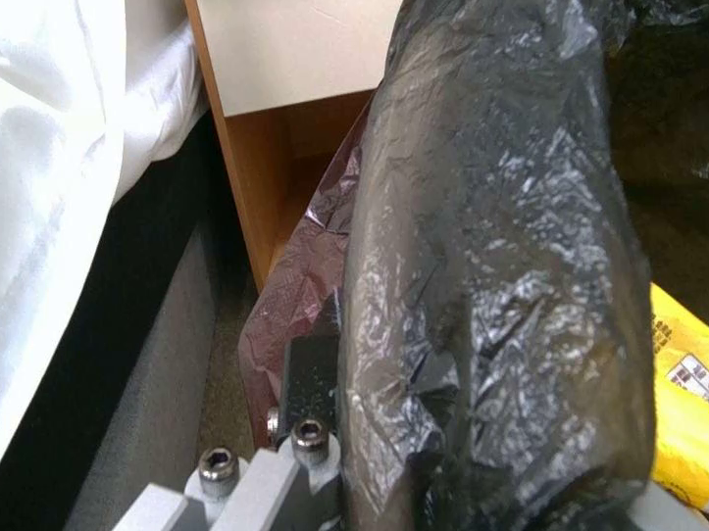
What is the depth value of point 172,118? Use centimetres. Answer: 45.3 cm.
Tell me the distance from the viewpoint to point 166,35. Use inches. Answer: 16.9 in.
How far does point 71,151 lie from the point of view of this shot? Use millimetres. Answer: 254 mm.
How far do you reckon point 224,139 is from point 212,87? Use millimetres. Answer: 49 mm.
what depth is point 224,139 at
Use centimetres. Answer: 51.6 cm.
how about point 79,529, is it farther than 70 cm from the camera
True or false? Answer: False.
